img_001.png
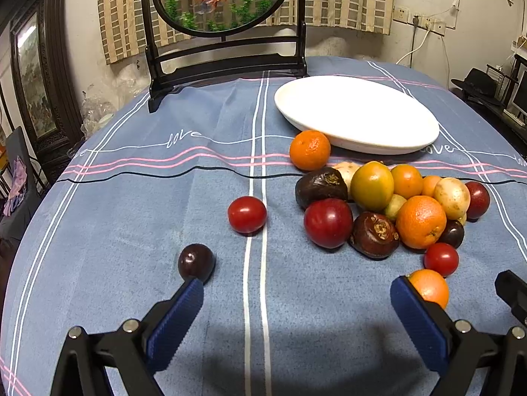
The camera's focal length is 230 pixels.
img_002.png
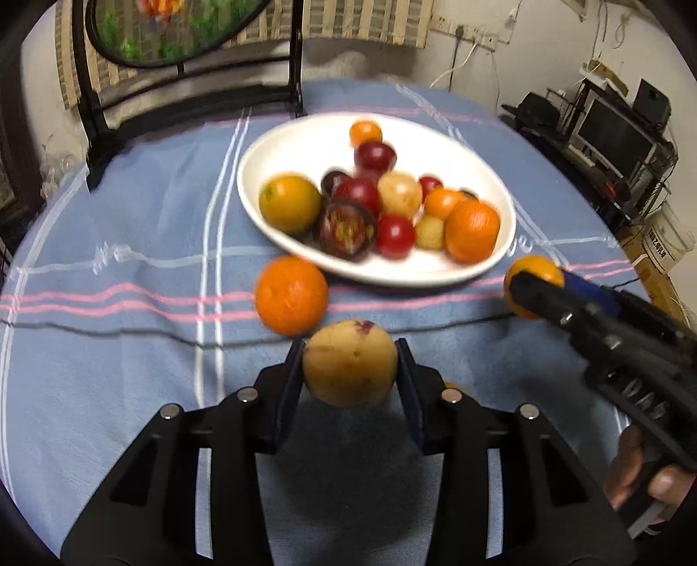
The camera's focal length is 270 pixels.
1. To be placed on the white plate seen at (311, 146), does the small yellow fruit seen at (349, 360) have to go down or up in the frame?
Up.
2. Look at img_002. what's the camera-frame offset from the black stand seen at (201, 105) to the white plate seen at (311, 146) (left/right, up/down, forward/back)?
Right: 0.178 metres; down: 0.112 metres; back: 0.025 metres.
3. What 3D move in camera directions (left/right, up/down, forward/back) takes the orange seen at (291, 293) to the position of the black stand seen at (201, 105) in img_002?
Left: 0.189 metres; up: 0.265 metres; forward: 0.155 metres.
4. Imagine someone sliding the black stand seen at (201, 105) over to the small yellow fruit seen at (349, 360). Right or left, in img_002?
Right.
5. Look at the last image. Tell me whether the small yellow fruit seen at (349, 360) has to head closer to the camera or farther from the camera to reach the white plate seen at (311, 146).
Farther.
